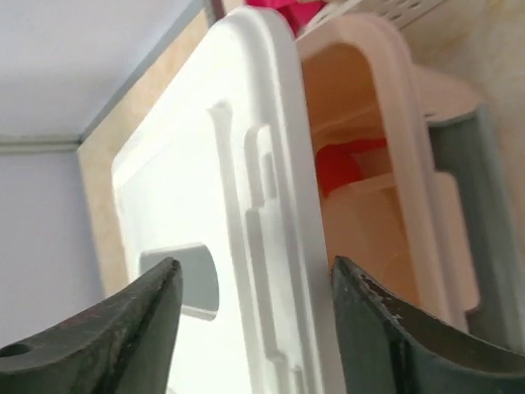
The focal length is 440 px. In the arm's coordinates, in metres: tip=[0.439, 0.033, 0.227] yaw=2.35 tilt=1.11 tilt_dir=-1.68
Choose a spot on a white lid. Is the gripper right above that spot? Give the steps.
White lid: at (240, 334)
Going straight down, the gripper lands at: (267, 264)
Gap right in the image ≈ -0.022 m
Gap up in the image ≈ -0.033 m
Image right, in the arm's axes = (cos(yaw), sin(yaw)) = (cos(2.35), sin(2.35)) = (-0.703, 0.711)
Image up, in the arm's axes = (-sin(yaw), cos(yaw)) = (-0.711, -0.703)
Move = gap right × image right + gap up × image up = -0.022 × (-0.703, 0.711) + (-0.033) × (-0.711, -0.703) = (0.039, 0.008) m
Target = tip + move = (0.439, 0.033) + (0.039, 0.008) = (0.478, 0.041) m
Distance to move = √(0.039² + 0.008²) = 0.040 m
Lined up (within 0.02 m)? 0.040 ≥ 0.02, so no
